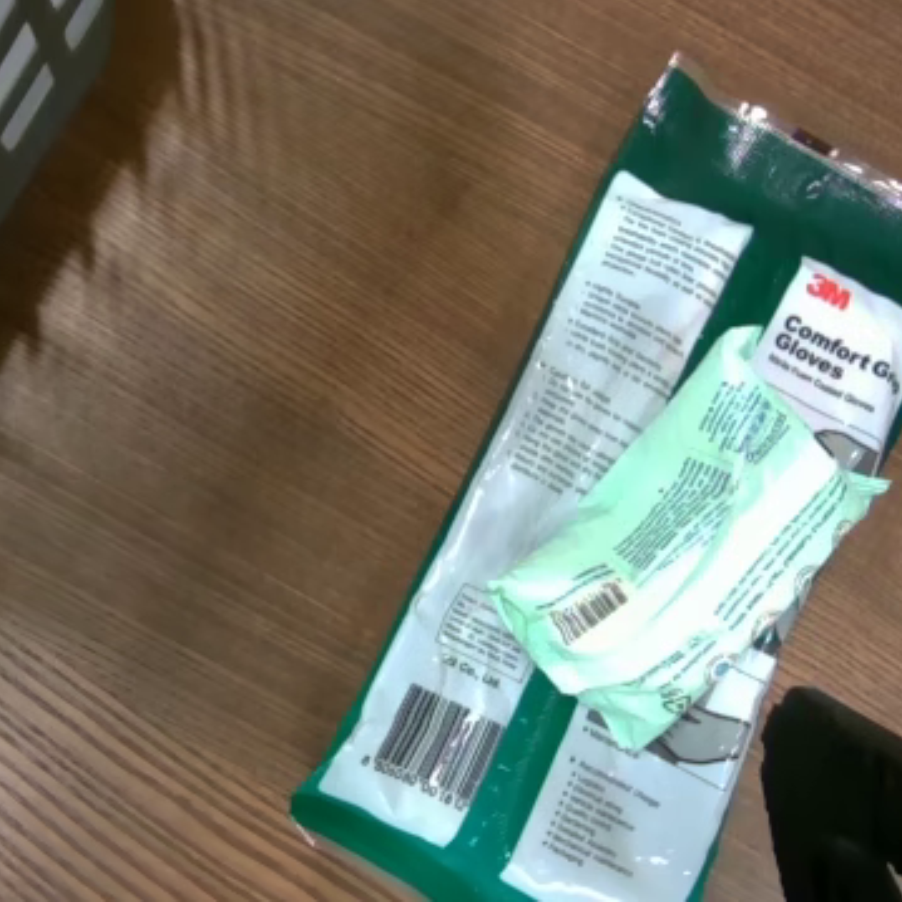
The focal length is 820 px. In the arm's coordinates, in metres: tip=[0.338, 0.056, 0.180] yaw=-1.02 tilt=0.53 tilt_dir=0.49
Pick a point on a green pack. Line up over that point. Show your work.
Green pack: pixel (478, 790)
Going straight down, the gripper lands at: (318, 588)
Error right in the picture ≈ 0.053 m
Error up in the picture ≈ -0.064 m
Picture right, in the arm's axes = (cos(yaw), sin(yaw)) = (cos(-1.02), sin(-1.02)) = (0.523, -0.852)
Picture up, in the arm's axes = (-sin(yaw), cos(yaw)) = (0.852, 0.523)
Move = error right * picture right + error up * picture up = 0.053 * (0.523, -0.852) + (-0.064) * (0.852, 0.523) = (-0.027, -0.079) m
New position = tip + move = (0.338, 0.056) + (-0.027, -0.079) = (0.311, -0.023) m
Distance to move = sqrt((-0.027)^2 + (-0.079)^2) = 0.083 m
Already lined up (within 0.02 m)? 0.083 >= 0.02, so no
